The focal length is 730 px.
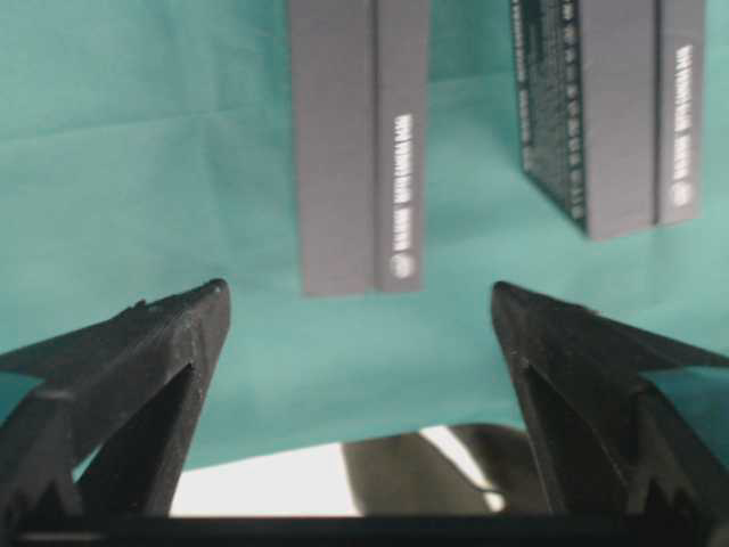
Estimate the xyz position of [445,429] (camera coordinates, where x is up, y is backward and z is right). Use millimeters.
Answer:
(-105, -471, 61)

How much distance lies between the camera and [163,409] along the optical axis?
5.45 inches

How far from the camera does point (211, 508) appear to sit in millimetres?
470

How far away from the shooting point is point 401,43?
0.929ft

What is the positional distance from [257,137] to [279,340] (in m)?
0.13

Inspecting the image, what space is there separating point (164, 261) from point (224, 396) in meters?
0.10

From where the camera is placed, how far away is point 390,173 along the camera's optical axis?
0.30 meters

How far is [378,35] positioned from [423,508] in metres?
0.33

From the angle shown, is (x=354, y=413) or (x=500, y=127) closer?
(x=500, y=127)

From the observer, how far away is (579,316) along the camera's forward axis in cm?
13.1

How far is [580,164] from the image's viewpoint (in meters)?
0.33

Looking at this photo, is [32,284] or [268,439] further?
[268,439]

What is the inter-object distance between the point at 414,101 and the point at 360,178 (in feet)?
0.12

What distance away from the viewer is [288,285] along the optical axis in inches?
16.71

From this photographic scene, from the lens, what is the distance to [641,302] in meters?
0.47

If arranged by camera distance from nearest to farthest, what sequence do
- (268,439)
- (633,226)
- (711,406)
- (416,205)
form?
(711,406)
(416,205)
(633,226)
(268,439)

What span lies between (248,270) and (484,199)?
14.3 centimetres

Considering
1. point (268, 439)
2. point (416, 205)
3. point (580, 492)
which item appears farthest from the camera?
point (268, 439)

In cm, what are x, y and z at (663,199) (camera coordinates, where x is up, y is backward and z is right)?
(3.2, -33.7, 14.5)

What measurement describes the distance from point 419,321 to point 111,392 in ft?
1.15

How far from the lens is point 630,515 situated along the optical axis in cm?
9.6

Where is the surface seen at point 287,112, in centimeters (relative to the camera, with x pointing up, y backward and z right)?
(8.2, -38.0, -3.4)

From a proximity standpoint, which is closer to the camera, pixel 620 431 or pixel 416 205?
pixel 620 431
